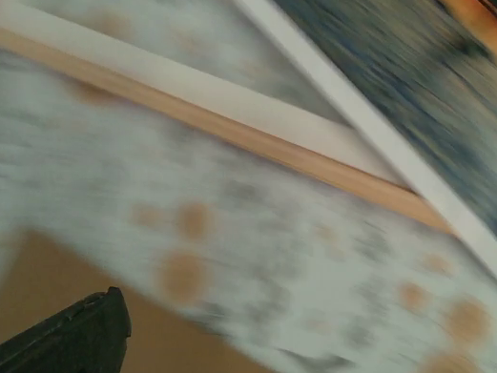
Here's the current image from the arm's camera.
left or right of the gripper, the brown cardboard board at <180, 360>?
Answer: Left.
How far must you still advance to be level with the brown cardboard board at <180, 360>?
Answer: 13.1 centimetres.
